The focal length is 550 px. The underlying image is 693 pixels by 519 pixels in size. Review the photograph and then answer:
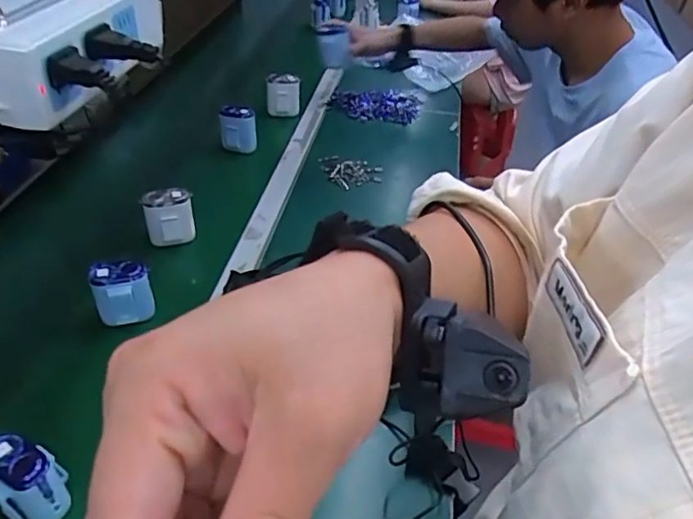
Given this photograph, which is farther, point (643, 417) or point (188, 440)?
point (643, 417)

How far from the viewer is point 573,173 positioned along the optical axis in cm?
28.2

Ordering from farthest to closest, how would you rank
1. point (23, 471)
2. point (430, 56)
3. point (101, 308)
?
point (430, 56), point (101, 308), point (23, 471)

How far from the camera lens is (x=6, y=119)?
32.8 centimetres

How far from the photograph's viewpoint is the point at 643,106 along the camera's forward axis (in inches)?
9.79

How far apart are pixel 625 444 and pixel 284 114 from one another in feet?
3.748

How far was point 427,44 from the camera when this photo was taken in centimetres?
123.4

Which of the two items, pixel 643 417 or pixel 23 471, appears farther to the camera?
pixel 23 471

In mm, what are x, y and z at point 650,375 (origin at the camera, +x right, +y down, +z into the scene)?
(87, 33, 158)

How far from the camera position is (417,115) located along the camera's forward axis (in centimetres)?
128.2

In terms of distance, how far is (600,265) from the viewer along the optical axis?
0.234m

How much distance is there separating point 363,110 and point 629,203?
1080 mm

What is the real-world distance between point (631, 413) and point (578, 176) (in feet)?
0.481

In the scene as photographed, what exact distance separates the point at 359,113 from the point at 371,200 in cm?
30.0

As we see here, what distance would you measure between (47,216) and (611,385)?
99.5 cm

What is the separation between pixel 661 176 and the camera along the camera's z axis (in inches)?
8.12

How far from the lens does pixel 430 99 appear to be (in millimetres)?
1344

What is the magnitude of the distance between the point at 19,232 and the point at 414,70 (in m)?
0.934

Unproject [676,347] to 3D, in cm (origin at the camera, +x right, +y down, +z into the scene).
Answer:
(9.3, 2.5, 15.7)

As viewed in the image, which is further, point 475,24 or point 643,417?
point 475,24

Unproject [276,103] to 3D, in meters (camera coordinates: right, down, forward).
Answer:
(-0.152, -0.340, 1.203)

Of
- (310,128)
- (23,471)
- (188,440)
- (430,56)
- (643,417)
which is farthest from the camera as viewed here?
(430,56)

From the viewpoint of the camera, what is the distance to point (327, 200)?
3.280 ft
